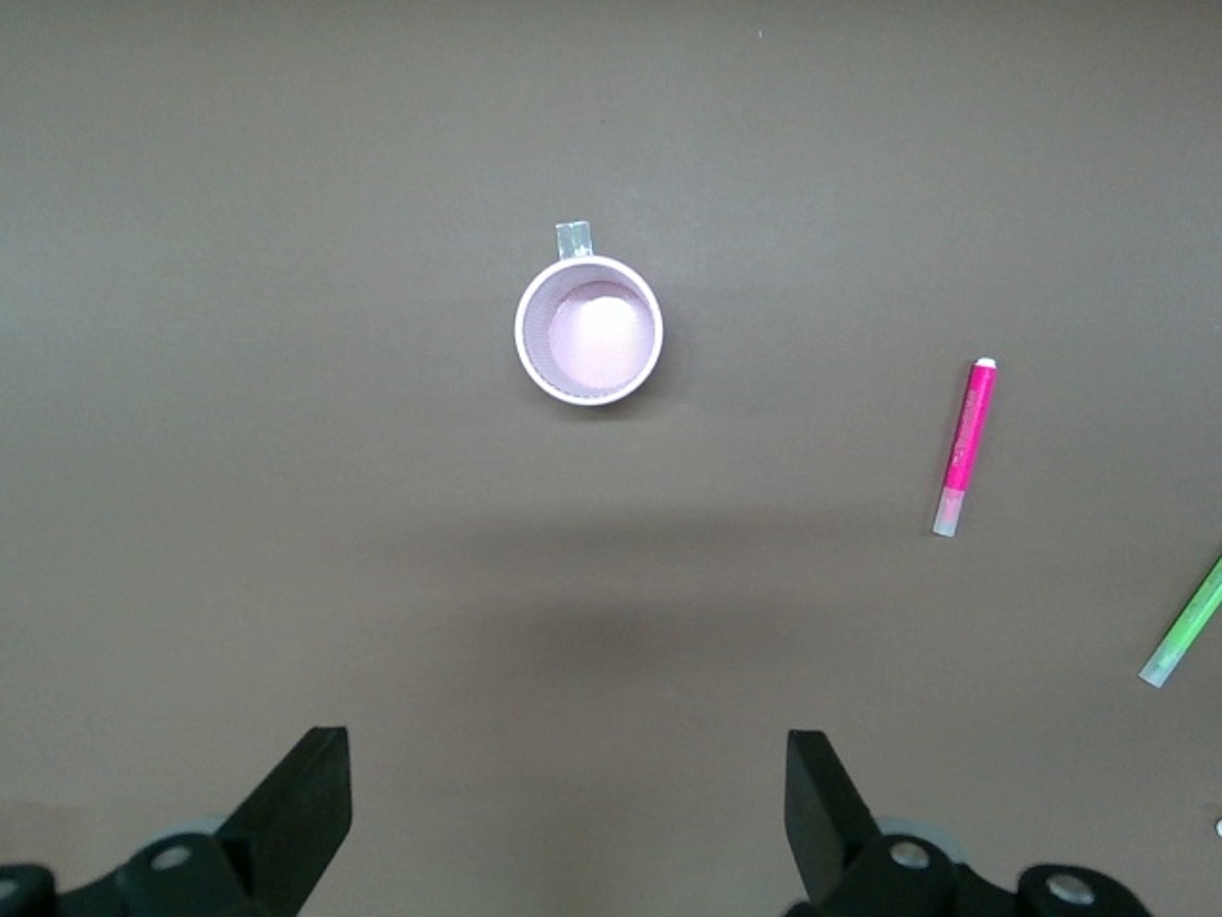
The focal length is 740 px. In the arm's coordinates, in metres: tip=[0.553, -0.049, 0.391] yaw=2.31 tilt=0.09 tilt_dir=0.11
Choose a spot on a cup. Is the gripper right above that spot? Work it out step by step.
Cup: pixel (587, 329)
Spot straight below the gripper: (632, 464)
Error right in the image: about -0.031 m
Error up in the image: about 0.100 m
Image right, in the arm's axes = (cos(yaw), sin(yaw)) = (cos(2.31), sin(2.31)) = (-0.674, 0.739)
Image up, in the arm's axes = (-sin(yaw), cos(yaw)) = (-0.739, -0.674)
Move = error right * image right + error up * image up = -0.031 * (-0.674, 0.739) + 0.100 * (-0.739, -0.674) = (-0.053, -0.090) m
Target = tip + move = (0.553, -0.049) + (-0.053, -0.090) = (0.500, -0.139) m
Distance to move = sqrt((-0.053)^2 + (-0.090)^2) = 0.104 m
Lined up (within 0.02 m)? 0.104 >= 0.02, so no
